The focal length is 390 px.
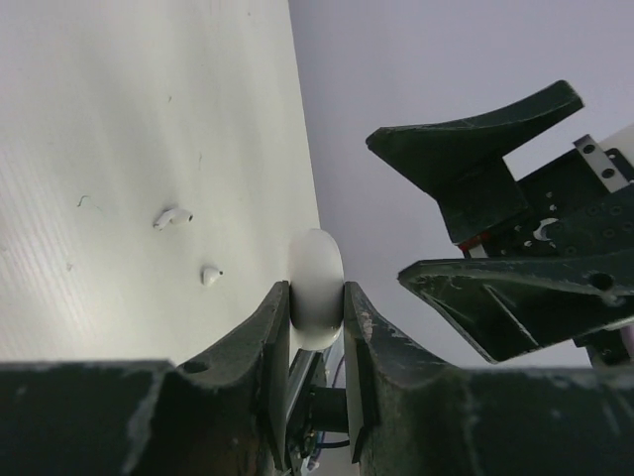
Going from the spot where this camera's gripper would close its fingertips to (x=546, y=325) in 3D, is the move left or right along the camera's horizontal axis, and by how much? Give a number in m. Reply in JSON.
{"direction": "right", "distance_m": 0.108}

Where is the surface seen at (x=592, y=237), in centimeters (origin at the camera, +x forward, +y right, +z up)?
(19.0, 13.4, 0.0)

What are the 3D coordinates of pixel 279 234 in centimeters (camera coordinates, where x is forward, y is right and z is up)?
(53.0, -5.9, 0.4)

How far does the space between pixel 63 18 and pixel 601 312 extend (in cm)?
31.6

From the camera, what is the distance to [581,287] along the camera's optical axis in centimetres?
15.6

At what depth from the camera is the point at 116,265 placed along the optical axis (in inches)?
9.62

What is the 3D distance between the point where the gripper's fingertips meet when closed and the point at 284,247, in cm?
40.4

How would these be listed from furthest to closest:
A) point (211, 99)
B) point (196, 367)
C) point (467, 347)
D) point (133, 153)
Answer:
1. point (467, 347)
2. point (211, 99)
3. point (133, 153)
4. point (196, 367)

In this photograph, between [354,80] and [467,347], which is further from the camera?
[467,347]

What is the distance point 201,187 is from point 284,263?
0.22m

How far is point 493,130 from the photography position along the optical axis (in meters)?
0.22

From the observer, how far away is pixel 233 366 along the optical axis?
7.2 cm

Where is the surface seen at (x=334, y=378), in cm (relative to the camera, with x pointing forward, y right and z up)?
(76.4, 2.2, -27.9)

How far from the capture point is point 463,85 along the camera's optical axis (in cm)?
66.0

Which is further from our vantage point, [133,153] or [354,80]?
[354,80]

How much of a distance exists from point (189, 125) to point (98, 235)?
14.0 cm

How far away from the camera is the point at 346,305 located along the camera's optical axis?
11.9 centimetres

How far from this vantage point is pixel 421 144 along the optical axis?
0.22 m

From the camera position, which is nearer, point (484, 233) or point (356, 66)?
point (484, 233)

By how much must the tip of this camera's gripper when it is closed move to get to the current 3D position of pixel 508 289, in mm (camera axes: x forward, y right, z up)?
(19, 84, -4)

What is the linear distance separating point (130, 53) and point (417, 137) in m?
0.21

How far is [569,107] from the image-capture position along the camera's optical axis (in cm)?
21.4

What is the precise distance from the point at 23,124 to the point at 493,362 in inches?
10.36

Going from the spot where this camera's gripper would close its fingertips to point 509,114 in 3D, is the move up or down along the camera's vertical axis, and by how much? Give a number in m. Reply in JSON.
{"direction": "up", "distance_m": 0.090}

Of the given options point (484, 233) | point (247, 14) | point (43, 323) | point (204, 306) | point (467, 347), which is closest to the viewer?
point (43, 323)

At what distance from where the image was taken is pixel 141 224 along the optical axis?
0.882ft
